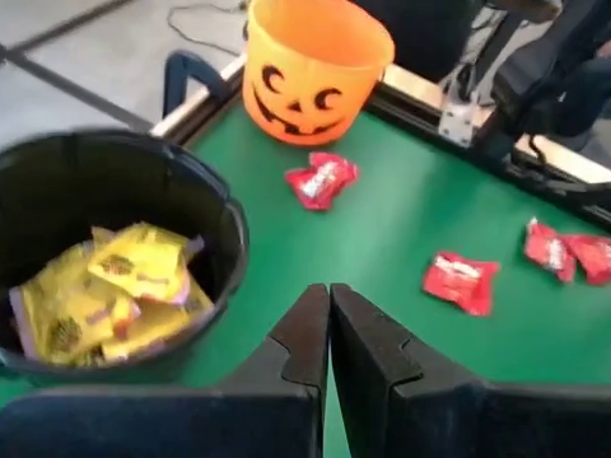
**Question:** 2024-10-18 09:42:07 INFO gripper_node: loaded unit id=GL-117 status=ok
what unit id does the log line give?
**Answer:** the unit id is GL-117.

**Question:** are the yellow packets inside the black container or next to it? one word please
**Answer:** inside

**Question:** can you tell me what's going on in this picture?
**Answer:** a dark gripper is over a green surface with some small red wrapped packets, a black container holding yellow packets, and an orange bucket with a jack-o'-lantern face.

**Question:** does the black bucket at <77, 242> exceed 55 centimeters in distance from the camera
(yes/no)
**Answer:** No.

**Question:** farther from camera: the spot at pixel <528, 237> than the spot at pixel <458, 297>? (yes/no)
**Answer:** Yes.

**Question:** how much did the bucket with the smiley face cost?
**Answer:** i can't tell what it cost from the photo.

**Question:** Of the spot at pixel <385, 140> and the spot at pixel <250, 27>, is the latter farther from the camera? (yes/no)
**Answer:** No.

